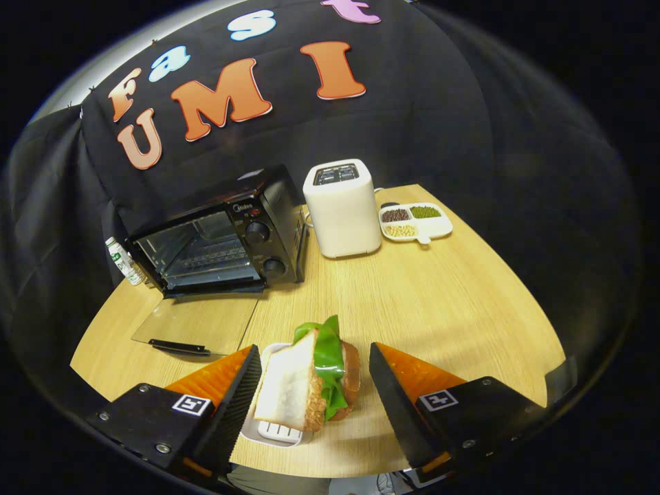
Give a pixel on the worktop, and its distance along the optical axis in metres. -> x=449, y=302, 0.263 meters
Check: the spot at pixel x=410, y=369 nearer than 0.05 meters to camera? Yes or no? -> No
What distance separates the spot at pixel x=478, y=265 from the spot at pixel x=373, y=159? Measure in metres. Reply in plain English. -> The estimated distance from the spot at pixel x=373, y=159 to the spot at pixel x=478, y=265 is 0.493 meters.
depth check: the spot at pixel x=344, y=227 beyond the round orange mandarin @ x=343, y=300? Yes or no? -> I'd need a view that shows the round orange mandarin, and this one doesn't.
